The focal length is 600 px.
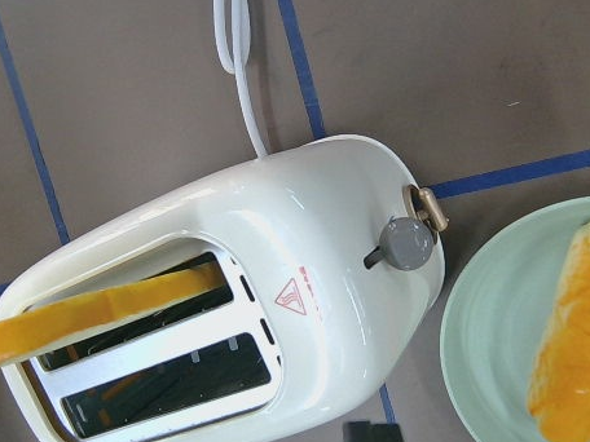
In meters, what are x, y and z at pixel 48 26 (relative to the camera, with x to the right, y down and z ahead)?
(-0.189, -0.150, 0.479)

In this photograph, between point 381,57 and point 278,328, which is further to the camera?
point 381,57

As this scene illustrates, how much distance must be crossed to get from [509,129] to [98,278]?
0.250 meters

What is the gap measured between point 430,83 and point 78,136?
280 mm

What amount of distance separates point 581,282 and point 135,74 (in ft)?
1.111

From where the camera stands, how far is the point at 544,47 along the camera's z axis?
0.348m

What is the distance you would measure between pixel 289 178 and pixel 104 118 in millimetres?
269

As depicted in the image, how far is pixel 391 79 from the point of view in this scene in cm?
38.6

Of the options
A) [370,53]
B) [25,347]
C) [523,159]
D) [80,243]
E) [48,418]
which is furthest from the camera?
[370,53]

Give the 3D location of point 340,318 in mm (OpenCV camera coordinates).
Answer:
(19, 41, 252)

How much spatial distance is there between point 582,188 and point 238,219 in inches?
8.60

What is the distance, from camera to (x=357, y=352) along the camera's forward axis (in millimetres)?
254

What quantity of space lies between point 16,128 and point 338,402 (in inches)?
15.12

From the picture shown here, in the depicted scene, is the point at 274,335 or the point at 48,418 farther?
the point at 48,418

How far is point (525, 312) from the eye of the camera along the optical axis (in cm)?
37.8

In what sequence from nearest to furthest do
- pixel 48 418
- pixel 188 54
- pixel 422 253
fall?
pixel 422 253 → pixel 48 418 → pixel 188 54

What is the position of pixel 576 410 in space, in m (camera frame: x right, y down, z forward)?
(0.164, 0.110, 0.338)

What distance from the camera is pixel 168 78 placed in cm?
44.8

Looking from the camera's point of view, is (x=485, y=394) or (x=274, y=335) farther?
(x=485, y=394)

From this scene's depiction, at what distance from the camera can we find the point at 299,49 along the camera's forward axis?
1.331 feet

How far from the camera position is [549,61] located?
0.349 metres

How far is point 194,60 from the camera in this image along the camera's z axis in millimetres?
437

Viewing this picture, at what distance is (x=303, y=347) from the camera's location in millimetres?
262
